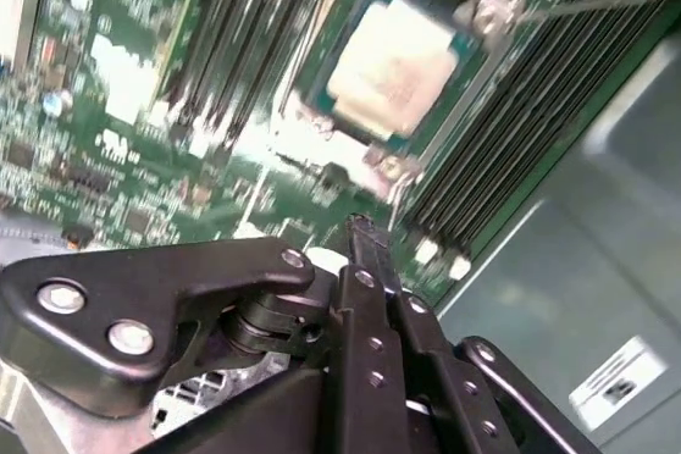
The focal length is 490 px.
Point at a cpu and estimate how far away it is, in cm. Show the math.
Pixel: (392, 64)
Endpoints: (348, 42), (437, 97)
Size in the image = √((437 − 348)² + (97 − 42)²) = 105 px
Actual size ≈ 4.3 cm
Distance = focal length × actual size ÷ size in the image = 490 × 4.3 ÷ 105 = 20.1 cm
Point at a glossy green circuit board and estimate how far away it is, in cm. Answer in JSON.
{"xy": [93, 144], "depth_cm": 22.0}
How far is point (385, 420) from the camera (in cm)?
7.6
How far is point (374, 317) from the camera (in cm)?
10.6
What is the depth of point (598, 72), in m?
0.202
